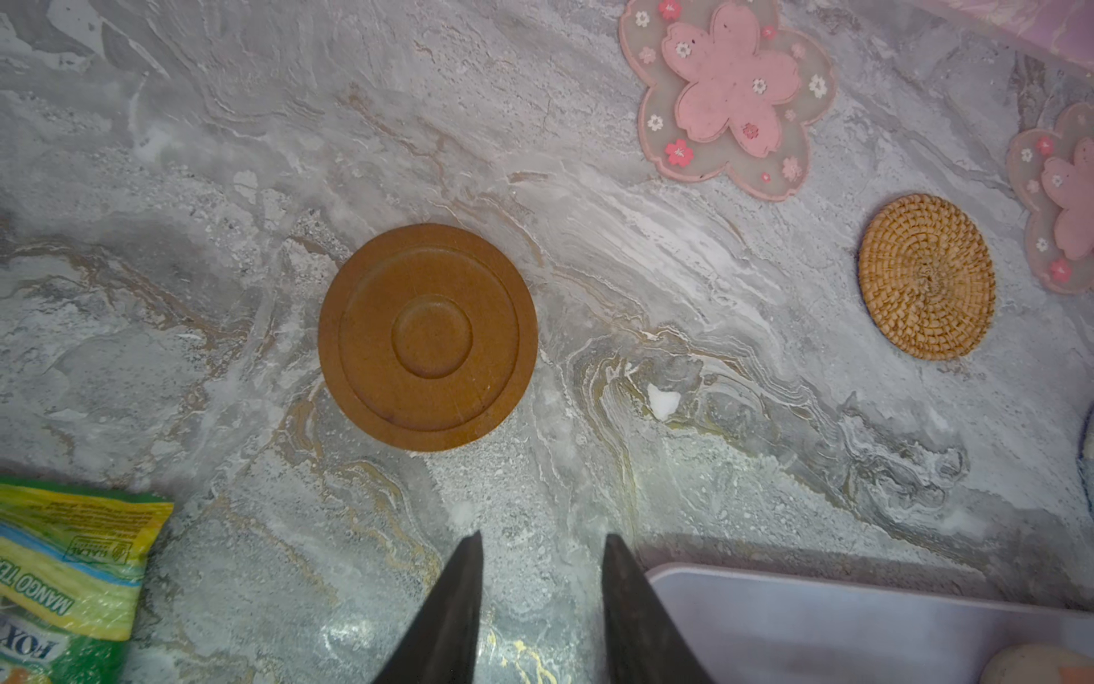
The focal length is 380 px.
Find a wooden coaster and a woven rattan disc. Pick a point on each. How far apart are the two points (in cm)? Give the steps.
Wooden coaster: at (427, 317), depth ~ 20.3 cm
Woven rattan disc: at (925, 262), depth ~ 26.1 cm
Difference across the image ~ 32.4 cm
Depth difference = 26.1 - 20.3 = 5.8 cm
Total distance = sqrt(difference across the image**2 + depth difference**2) = sqrt(32.4**2 + 5.8**2) = 32.9 cm
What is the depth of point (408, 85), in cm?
21.8
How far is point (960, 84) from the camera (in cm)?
28.7
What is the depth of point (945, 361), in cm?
26.3
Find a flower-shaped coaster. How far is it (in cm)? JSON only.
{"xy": [738, 77], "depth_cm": 25.4}
